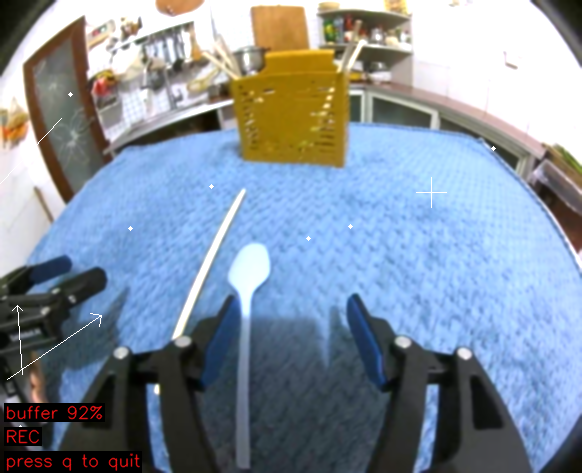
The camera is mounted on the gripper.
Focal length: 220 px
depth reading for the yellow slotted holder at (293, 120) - 10.2 inches.
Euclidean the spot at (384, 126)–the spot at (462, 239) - 13.7 inches.
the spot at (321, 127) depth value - 10.1 inches.
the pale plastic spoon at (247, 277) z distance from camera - 6.6 inches.
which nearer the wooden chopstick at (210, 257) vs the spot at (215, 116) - The wooden chopstick at (210, 257).
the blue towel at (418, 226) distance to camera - 7.7 inches.
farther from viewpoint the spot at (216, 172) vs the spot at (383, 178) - The spot at (216, 172).
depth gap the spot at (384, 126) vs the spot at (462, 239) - 9.5 inches.
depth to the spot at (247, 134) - 11.4 inches.
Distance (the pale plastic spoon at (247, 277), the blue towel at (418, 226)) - 6.6 inches.
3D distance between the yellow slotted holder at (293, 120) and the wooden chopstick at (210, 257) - 7.7 inches.
